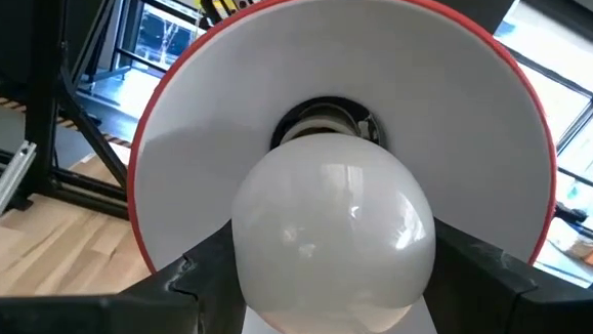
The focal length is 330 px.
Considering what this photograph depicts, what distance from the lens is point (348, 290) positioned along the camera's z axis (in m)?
0.076

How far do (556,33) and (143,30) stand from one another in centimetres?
393.6

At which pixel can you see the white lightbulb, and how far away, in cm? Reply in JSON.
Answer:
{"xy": [333, 246], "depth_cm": 7.6}

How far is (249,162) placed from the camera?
0.155 metres

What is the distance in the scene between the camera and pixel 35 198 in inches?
24.86

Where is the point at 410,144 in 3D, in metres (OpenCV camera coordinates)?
(0.051, -0.010, 0.148)

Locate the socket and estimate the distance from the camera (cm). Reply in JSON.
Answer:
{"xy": [328, 123], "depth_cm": 13.9}

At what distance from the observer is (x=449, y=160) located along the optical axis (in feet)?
0.472

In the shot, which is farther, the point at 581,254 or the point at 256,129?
the point at 581,254

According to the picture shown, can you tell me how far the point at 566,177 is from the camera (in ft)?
12.243

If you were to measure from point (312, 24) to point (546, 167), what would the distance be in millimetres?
107

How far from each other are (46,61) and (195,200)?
55.6 centimetres

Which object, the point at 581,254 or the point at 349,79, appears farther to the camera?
the point at 581,254

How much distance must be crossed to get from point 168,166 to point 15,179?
625 millimetres

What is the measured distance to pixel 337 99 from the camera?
0.147 m

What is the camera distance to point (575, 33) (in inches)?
125.34

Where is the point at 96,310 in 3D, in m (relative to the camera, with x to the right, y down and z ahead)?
(-0.021, 0.015, 0.035)

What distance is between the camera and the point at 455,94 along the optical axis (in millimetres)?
132

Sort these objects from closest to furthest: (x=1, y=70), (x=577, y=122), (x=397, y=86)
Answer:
(x=397, y=86)
(x=1, y=70)
(x=577, y=122)
